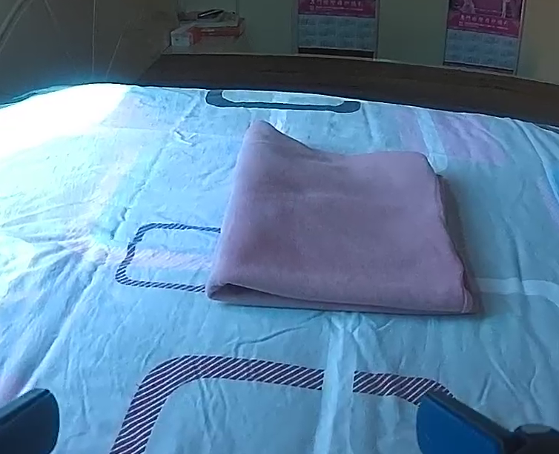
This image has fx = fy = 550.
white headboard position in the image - not in view
the spot at pixel (x=315, y=4) compared to the folded pink cloth at (x=339, y=229), nearer - the folded pink cloth at (x=339, y=229)
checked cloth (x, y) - no checked cloth visible
